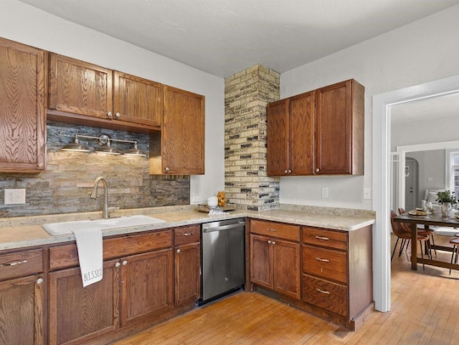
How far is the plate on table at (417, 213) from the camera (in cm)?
416.0
